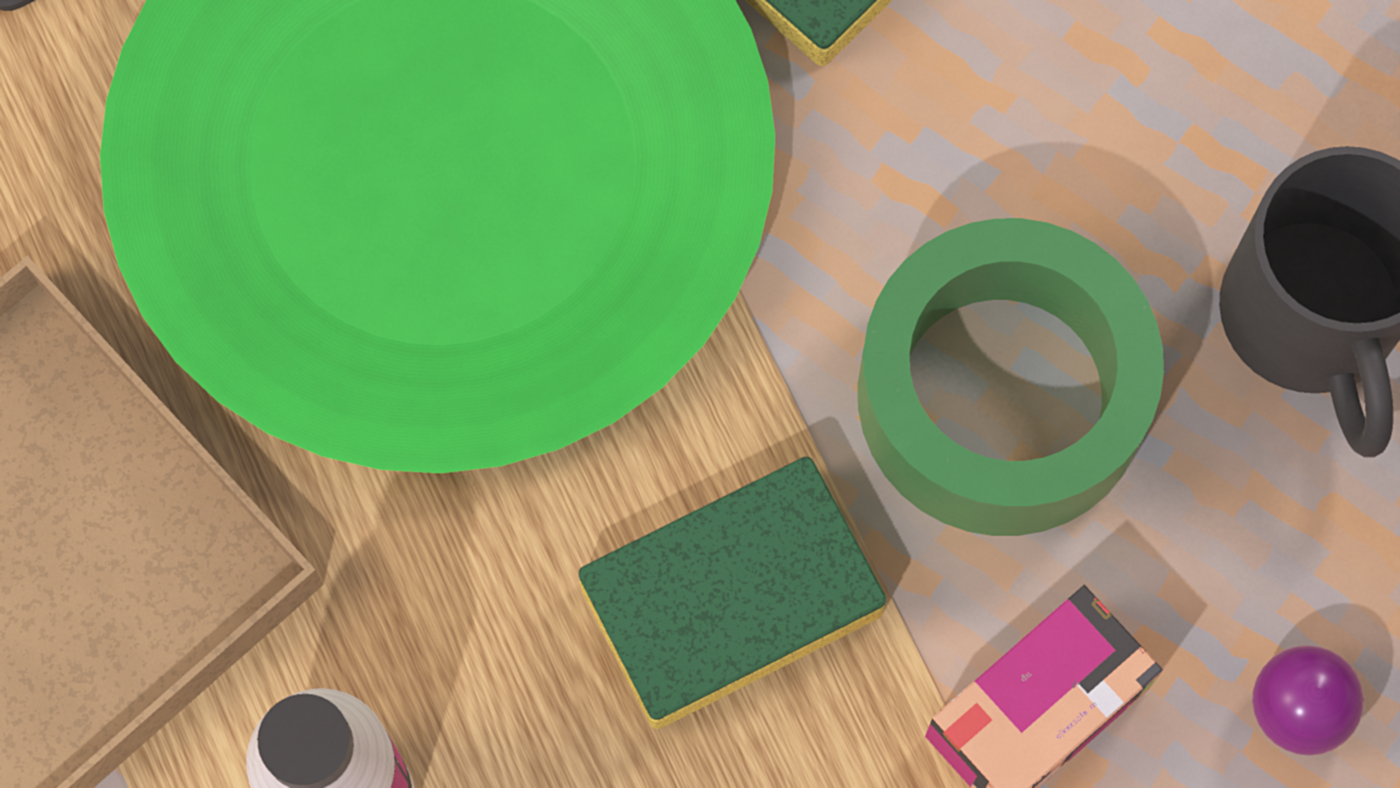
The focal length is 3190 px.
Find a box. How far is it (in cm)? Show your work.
Position in the image: (1044, 698)
Edge pixels: (960, 775), (1124, 628)
Span in pixels = sqrt((1124 - 960)**2 + (775 - 628)**2) = 220 px
Real span ~ 7.9 cm
Distance = focal length * real span / span in pixels = 3190 * 7.9 / 220 = 114.5 cm
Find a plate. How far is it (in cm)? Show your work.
Position in the image: (436, 211)
Edge pixels: (110, 236), (760, 236)
Span in pixels = 760 - 110 = 650 px
Real span ~ 24.5 cm
Distance = focal length * real span / span in pixels = 3190 * 24.5 / 650 = 120.2 cm
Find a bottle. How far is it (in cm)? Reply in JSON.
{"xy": [323, 745], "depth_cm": 103.2}
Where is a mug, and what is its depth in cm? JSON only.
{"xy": [1332, 276], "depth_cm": 121.7}
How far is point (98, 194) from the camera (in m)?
1.229
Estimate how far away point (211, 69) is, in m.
1.231
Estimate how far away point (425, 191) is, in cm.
122.5
